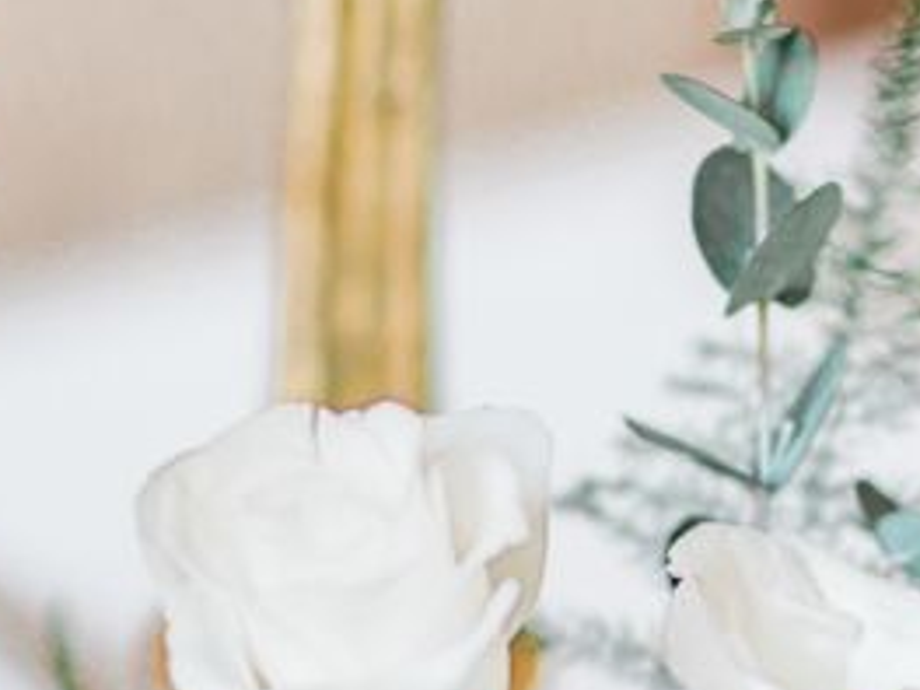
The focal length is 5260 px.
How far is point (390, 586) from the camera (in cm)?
60.3
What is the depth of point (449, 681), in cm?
59.7
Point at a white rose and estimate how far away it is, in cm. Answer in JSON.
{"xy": [351, 583], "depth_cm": 60.2}
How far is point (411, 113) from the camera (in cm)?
75.5
